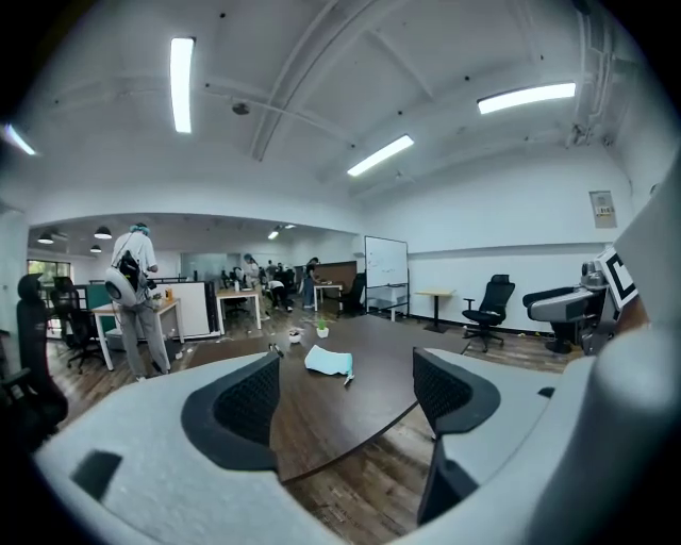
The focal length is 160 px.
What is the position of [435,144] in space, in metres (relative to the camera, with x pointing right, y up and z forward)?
(1.510, 2.197, 2.106)

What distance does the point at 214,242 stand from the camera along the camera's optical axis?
4413 millimetres

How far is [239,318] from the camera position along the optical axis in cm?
341.8

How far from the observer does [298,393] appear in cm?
42.1

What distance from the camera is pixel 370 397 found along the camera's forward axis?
406mm

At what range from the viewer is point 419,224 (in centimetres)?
314.5

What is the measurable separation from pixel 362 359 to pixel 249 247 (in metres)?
5.517

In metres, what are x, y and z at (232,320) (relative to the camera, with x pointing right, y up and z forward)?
(-2.640, -1.112, 3.180)

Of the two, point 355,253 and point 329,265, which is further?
point 329,265

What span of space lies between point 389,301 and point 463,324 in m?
1.504

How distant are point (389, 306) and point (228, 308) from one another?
13.673ft

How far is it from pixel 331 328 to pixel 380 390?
23.93 inches

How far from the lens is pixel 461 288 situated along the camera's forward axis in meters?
2.636

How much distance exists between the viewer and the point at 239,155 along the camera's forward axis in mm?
2361

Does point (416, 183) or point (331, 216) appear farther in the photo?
point (331, 216)

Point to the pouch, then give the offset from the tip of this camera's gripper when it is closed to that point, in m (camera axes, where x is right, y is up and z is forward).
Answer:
[329,362], offset (-0.078, -0.299, 0.473)

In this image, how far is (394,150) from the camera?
1.904 meters

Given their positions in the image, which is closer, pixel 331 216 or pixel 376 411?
pixel 376 411
